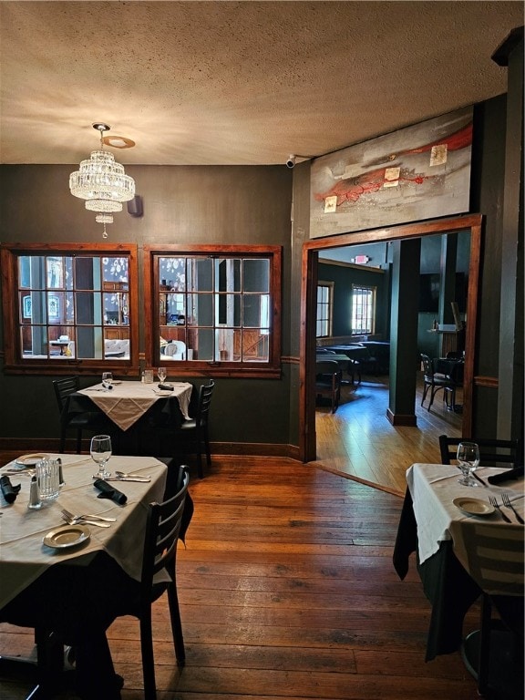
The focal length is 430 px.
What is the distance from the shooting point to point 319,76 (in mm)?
2719

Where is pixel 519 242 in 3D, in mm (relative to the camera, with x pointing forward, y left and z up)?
(2461, -1479, 617)

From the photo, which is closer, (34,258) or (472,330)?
(472,330)

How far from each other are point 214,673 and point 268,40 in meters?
3.13

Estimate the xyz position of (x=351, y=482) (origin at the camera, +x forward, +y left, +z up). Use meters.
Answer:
(3.82, -0.79, -1.19)

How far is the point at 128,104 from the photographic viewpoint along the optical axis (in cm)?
312

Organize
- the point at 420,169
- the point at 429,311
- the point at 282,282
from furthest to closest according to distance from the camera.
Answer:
the point at 429,311
the point at 282,282
the point at 420,169

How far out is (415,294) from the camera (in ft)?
19.6

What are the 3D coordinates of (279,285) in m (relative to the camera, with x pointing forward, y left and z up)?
(4.38, -0.17, 0.66)

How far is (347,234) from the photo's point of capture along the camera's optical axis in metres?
3.86

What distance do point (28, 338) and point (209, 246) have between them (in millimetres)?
2210

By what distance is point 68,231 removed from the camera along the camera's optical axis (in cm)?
445

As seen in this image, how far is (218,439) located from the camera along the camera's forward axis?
4516mm

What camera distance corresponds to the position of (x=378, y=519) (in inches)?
122

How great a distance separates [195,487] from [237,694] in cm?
206

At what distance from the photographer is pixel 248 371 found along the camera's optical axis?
4469 millimetres

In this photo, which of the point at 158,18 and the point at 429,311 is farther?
the point at 429,311

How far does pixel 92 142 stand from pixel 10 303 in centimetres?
188

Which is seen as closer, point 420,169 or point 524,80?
point 524,80

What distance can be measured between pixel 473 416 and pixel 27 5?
3.62 meters

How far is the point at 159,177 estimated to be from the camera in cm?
439

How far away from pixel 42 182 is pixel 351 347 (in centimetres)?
710

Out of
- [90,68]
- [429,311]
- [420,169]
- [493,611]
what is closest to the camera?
[493,611]
